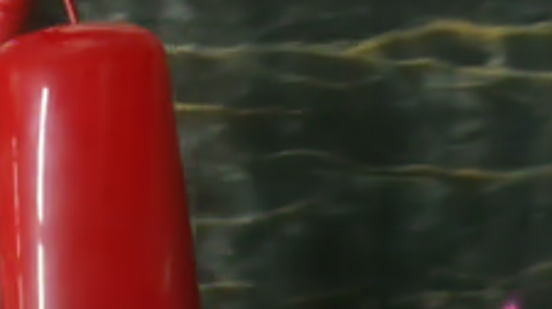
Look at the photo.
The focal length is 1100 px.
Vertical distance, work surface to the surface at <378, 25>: 0.0 cm
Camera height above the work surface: 35.4 cm
